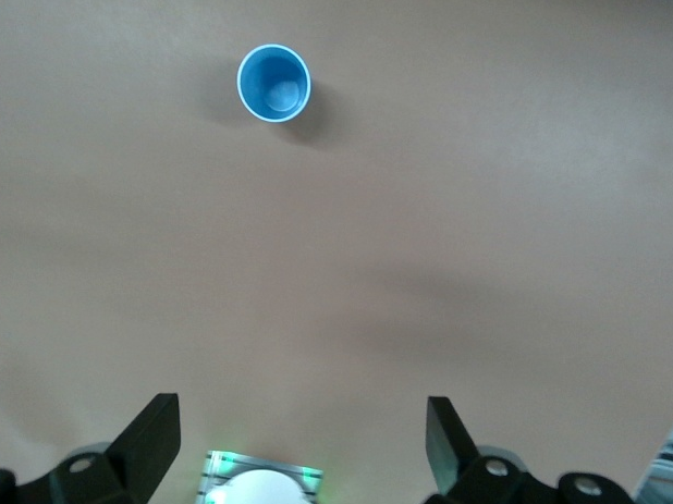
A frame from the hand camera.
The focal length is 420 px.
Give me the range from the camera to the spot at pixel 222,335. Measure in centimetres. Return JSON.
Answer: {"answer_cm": 64.1}
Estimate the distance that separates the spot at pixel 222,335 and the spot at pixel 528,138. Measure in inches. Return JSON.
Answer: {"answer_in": 20.8}
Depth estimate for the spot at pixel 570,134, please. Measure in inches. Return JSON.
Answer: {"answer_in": 23.2}
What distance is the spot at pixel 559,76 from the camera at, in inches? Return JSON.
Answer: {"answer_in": 22.3}
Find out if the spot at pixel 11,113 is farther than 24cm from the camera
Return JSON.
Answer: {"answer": true}
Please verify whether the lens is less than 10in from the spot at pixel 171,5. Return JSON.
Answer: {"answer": false}
